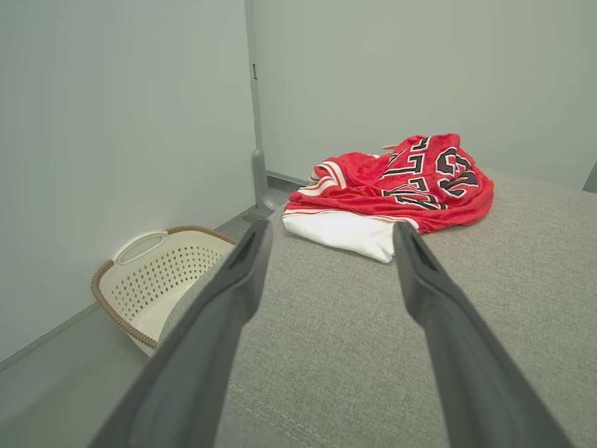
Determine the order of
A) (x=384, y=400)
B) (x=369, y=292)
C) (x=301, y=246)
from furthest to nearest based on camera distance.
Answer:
(x=301, y=246), (x=369, y=292), (x=384, y=400)

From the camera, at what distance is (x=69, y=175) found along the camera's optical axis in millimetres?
502

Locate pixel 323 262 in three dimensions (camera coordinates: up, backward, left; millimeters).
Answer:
(-37, -295, -25)

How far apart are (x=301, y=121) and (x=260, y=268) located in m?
0.928

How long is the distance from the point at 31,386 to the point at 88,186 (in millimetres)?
356

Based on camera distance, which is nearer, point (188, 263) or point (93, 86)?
point (93, 86)

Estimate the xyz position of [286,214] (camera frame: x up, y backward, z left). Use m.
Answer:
(0.012, -0.360, 0.014)

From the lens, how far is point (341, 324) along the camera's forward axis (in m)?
0.242

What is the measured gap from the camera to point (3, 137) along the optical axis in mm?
418

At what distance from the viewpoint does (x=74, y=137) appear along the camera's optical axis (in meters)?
0.486

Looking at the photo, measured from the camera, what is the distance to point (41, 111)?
0.441 meters

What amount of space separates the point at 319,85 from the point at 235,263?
888mm

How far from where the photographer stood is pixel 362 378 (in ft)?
0.694

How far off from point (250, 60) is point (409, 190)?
56.3 cm

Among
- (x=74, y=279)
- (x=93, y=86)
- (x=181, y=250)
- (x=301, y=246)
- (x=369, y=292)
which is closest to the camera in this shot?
(x=369, y=292)

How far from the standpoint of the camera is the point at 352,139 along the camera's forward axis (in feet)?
2.928

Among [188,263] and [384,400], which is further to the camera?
[188,263]

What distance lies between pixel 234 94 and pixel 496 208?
0.602 meters

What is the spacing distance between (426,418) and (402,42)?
0.790 m

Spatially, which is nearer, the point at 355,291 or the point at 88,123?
the point at 355,291

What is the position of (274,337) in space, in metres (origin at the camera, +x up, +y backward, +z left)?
(-0.089, -0.241, 0.018)

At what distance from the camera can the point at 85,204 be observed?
537 millimetres

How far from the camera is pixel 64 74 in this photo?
44.6cm
